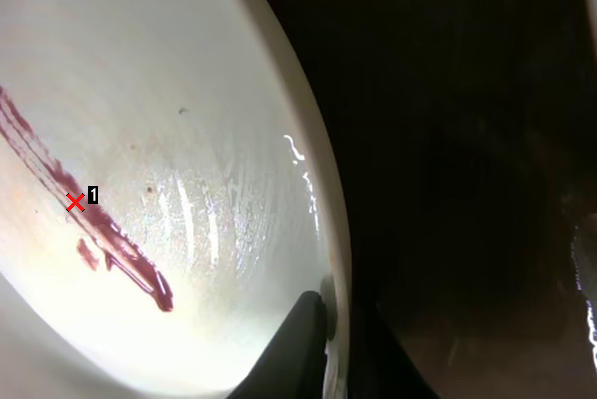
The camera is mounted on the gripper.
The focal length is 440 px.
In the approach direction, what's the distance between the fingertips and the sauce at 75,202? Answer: approx. 1.6 inches
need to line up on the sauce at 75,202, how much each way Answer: 3.0 inches to the left, then 0.1 inches up
